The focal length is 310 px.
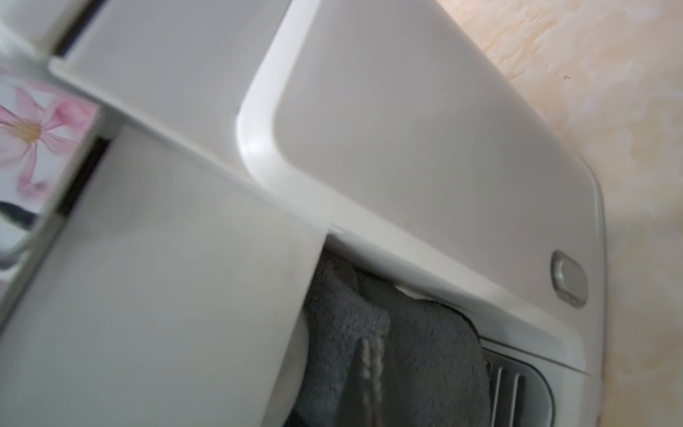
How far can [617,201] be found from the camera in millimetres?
162

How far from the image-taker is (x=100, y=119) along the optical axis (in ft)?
0.234

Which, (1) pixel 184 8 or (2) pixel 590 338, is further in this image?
(2) pixel 590 338

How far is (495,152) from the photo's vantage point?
0.120 m

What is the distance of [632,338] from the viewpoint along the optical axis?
142 mm

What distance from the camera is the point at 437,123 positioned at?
10.1cm

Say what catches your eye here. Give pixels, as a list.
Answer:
- cloth [419, 371]

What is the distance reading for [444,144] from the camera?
0.334 feet

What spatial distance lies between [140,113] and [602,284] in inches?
8.12

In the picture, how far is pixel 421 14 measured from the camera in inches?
4.05

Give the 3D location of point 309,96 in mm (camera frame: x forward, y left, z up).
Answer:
(79, 8, 28)

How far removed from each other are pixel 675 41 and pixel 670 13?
2.4cm

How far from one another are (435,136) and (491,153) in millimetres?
34

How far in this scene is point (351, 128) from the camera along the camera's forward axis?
83mm

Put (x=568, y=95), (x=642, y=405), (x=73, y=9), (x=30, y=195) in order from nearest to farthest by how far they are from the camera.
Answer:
(x=73, y=9) < (x=30, y=195) < (x=642, y=405) < (x=568, y=95)

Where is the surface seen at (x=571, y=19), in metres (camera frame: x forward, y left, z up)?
(0.221, -0.186, 0.146)

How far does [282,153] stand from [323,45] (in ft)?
0.103
